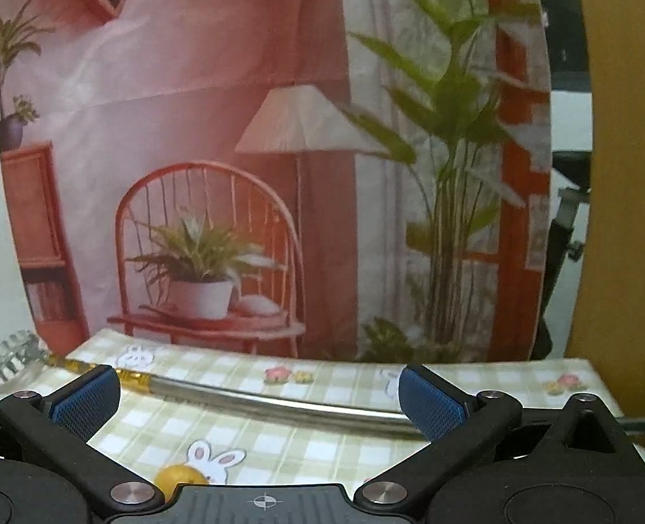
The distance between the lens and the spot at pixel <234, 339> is 909 mm.
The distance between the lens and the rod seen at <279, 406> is 540 mm.
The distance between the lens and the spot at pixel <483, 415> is 83 mm.
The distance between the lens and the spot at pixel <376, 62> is 709 mm.
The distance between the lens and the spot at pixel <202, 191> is 813 mm.
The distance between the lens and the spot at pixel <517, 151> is 730 mm.
